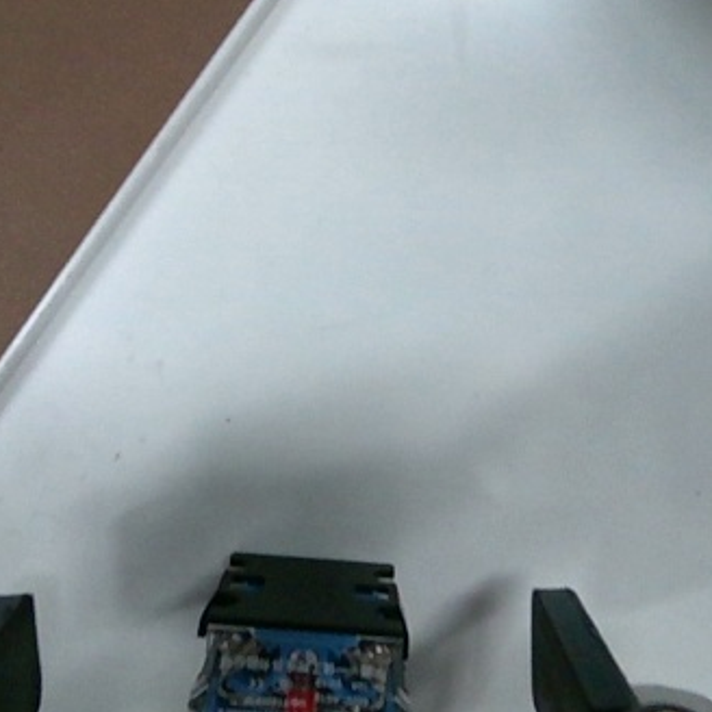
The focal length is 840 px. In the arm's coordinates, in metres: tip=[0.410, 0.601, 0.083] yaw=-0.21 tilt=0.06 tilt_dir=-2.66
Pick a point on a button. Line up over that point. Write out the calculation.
Button: at (302, 691)
Where the gripper would land: (284, 606)
Error right in the image ~ 0.004 m
Error up in the image ~ -0.009 m
Image right, in the arm's axes = (cos(yaw), sin(yaw)) = (cos(-0.21), sin(-0.21)) = (0.978, -0.208)
Image up, in the arm's axes = (-sin(yaw), cos(yaw)) = (0.208, 0.978)
Move = error right * image right + error up * image up = 0.004 * (0.978, -0.208) + (-0.009) * (0.208, 0.978) = (0.002, -0.010) m
Target = tip + move = (0.410, 0.601) + (0.002, -0.010) = (0.412, 0.591) m
Length of the move = sqrt(0.002**2 + (-0.010)**2) = 0.010 m
Already lined up (within 0.02 m)? 0.010 < 0.02, so yes
